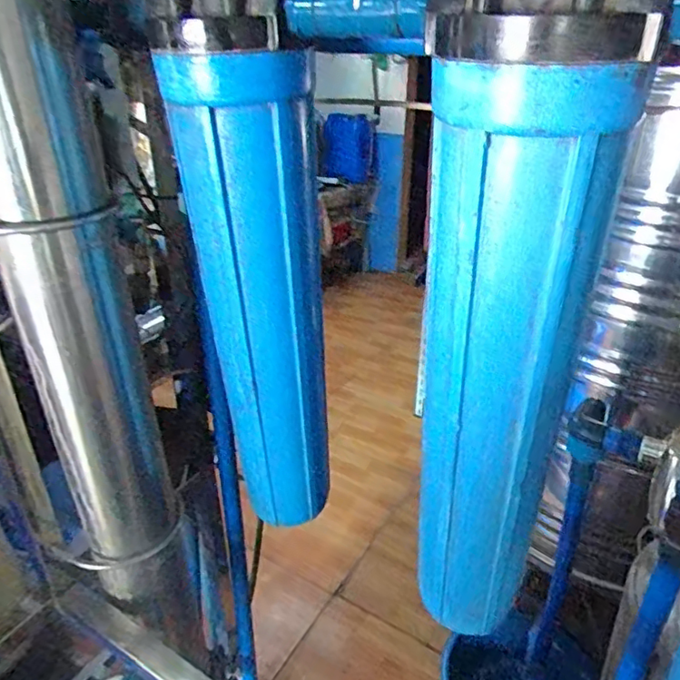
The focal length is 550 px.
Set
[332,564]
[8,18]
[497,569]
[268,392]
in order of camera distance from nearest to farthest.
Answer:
[8,18] → [497,569] → [268,392] → [332,564]

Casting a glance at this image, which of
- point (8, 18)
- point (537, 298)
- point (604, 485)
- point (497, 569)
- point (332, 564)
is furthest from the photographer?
point (332, 564)

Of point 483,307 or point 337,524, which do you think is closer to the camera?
point 483,307

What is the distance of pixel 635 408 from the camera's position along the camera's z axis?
1.216 metres

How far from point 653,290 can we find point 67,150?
1.093 m

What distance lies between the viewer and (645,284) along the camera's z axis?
1.126 m

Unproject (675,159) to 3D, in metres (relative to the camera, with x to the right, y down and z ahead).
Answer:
(0.634, -0.342, 1.023)

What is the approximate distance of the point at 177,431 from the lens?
885 mm

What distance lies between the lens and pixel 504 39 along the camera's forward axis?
30.3 cm

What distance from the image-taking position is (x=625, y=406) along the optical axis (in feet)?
4.007

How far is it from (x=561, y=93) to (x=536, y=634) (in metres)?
1.386

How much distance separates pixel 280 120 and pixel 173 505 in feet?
1.622

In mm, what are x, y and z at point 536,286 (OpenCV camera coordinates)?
(125, -34, 349)

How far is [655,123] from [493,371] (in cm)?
89.1

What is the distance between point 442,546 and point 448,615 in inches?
4.05

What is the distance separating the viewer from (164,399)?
0.877 meters

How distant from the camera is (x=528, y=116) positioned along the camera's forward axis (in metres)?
0.292

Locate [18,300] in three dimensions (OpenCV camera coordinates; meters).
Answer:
(-0.296, -0.037, 0.520)

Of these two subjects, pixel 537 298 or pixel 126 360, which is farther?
pixel 126 360

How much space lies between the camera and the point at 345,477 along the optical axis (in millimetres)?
2177

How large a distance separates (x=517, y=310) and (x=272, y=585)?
1.697 m

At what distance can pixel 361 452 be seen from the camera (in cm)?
236.4

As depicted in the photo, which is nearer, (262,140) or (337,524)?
(262,140)
